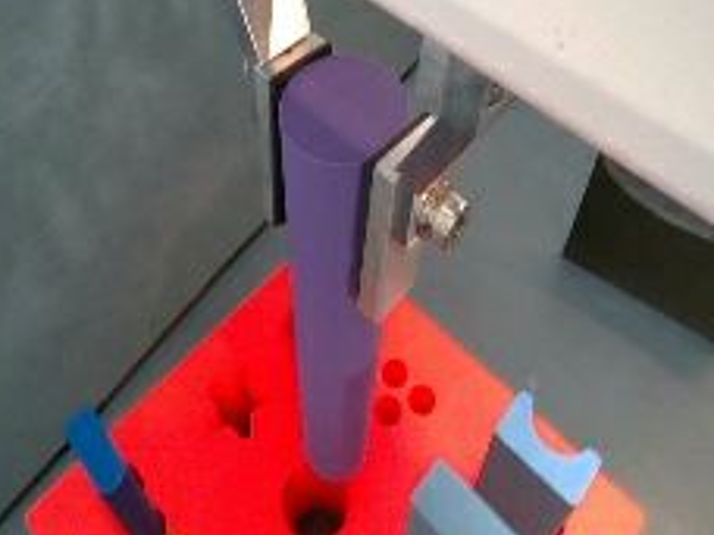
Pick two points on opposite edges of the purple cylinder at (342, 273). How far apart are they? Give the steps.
Actual span ≈ 15.3 cm
Endpoints: (342, 57), (342, 480)
Span in pixels = 480 − 57 = 423 px
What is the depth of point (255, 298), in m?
0.324
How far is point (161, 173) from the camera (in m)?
0.375
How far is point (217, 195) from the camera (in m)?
0.399
